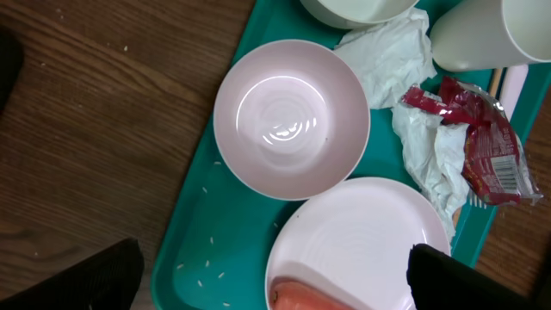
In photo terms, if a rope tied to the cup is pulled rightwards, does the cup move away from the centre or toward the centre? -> away from the centre
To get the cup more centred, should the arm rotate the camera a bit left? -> no
